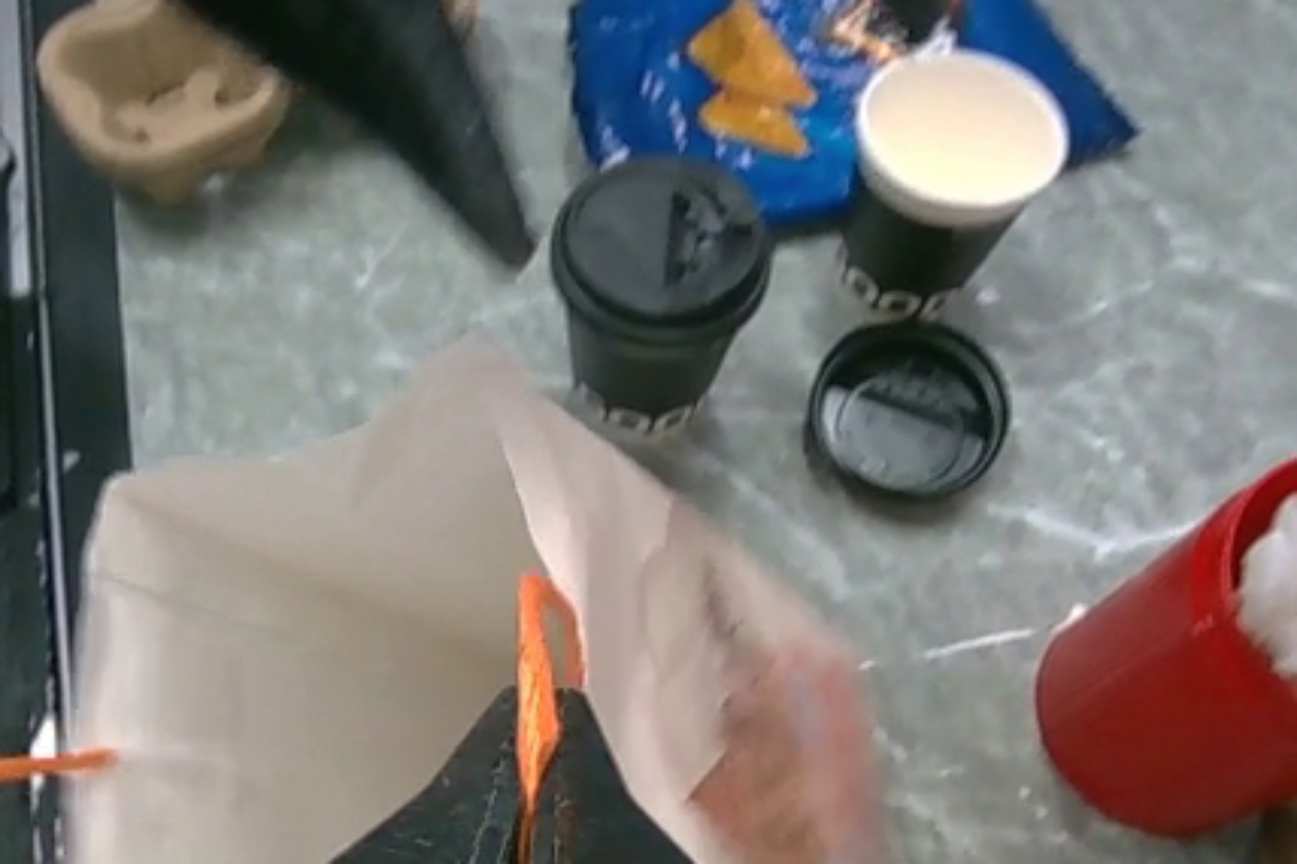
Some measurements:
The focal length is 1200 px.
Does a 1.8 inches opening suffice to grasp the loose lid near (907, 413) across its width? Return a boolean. false
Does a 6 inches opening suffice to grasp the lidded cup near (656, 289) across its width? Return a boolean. true
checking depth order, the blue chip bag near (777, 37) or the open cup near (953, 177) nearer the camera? the open cup
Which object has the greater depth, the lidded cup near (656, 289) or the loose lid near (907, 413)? the loose lid
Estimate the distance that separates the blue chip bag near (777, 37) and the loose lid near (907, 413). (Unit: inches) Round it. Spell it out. nine inches
